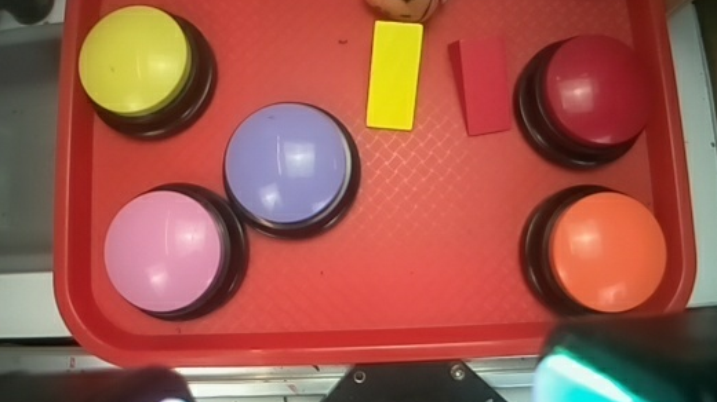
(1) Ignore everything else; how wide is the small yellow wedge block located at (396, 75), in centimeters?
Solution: about 3.2cm
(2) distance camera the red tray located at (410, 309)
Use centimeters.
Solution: about 29.2cm
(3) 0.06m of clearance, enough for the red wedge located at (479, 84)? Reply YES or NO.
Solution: YES
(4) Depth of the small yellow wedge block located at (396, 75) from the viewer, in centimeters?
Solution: about 28.8cm
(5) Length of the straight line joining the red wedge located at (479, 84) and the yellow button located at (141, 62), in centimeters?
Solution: about 21.3cm
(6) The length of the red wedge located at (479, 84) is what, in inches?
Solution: about 2.4in
